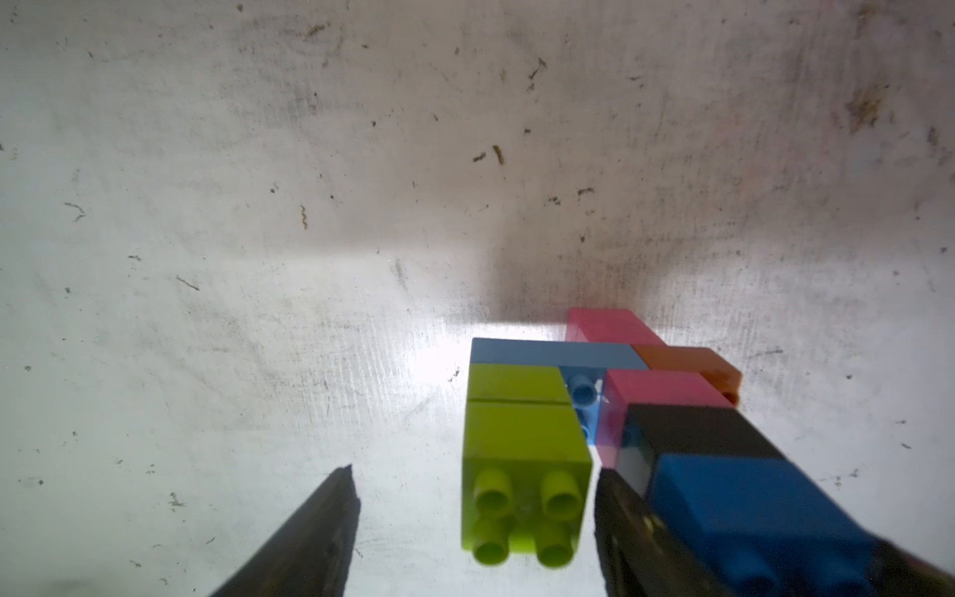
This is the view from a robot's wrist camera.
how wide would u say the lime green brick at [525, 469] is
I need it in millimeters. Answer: 30
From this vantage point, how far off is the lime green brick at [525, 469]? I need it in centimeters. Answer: 7.8
